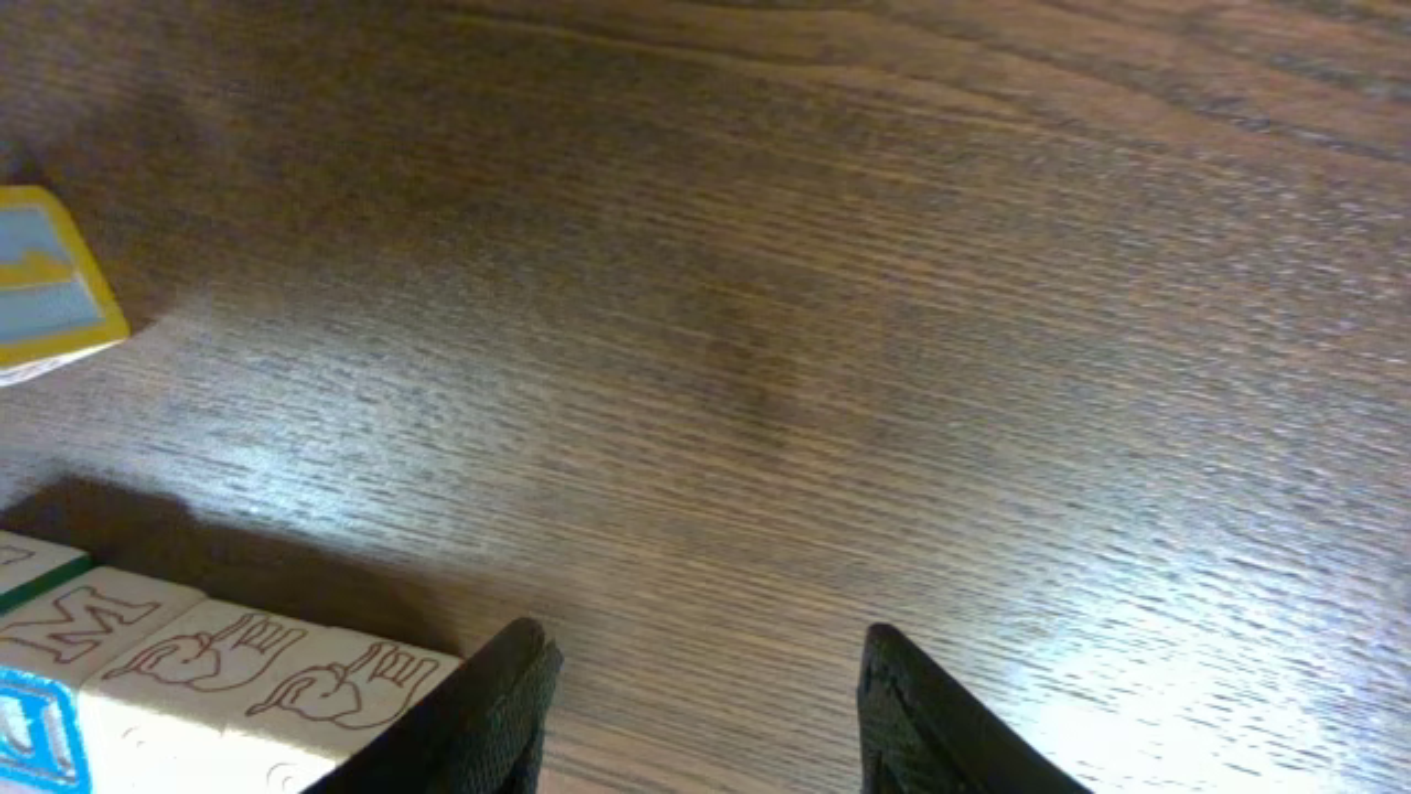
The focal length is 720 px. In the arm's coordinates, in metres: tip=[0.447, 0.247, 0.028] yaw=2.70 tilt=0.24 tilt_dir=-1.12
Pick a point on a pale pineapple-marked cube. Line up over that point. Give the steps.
Pale pineapple-marked cube: at (159, 702)
Where the gripper would land: (735, 539)
Offset right in the picture ~ -0.100 m
Offset up in the picture ~ -0.029 m
Picture right, in the arm's axes = (cos(yaw), sin(yaw)) = (cos(2.70), sin(2.70)) = (-0.904, 0.427)
Picture up, in the arm's axes = (-sin(yaw), cos(yaw)) = (-0.427, -0.904)
Move = offset right * picture right + offset up * picture up = -0.100 * (-0.904, 0.427) + (-0.029) * (-0.427, -0.904) = (0.103, -0.016) m
New position = tip + move = (0.447, 0.247) + (0.103, -0.016) = (0.550, 0.231) m
Length of the move = sqrt(0.103**2 + (-0.016)**2) = 0.104 m
Lined up already (within 0.02 m)? 0.104 >= 0.02, so no
